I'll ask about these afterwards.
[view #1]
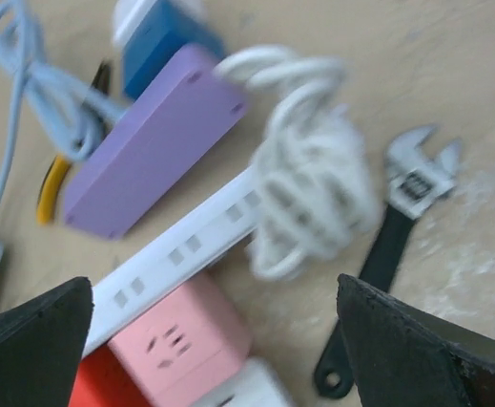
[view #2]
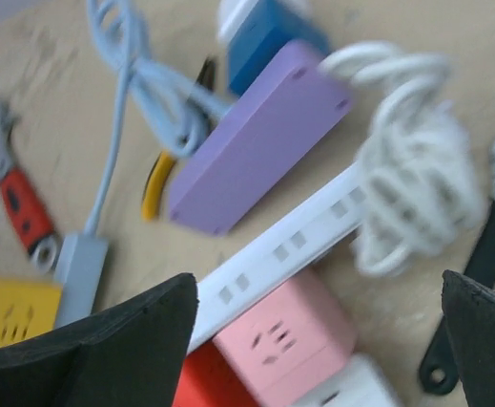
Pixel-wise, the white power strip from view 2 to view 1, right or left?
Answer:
left
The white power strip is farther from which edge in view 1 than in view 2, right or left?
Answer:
right
